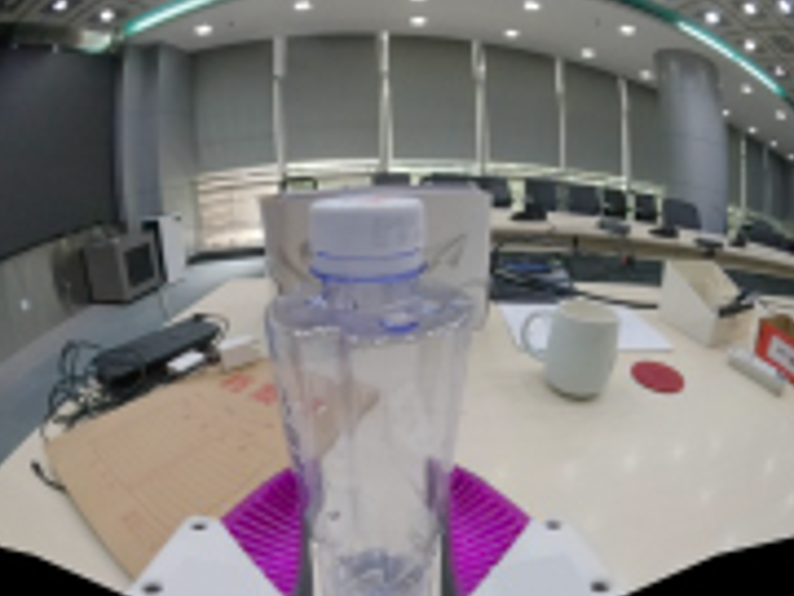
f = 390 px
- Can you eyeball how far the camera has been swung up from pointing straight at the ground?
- 72°
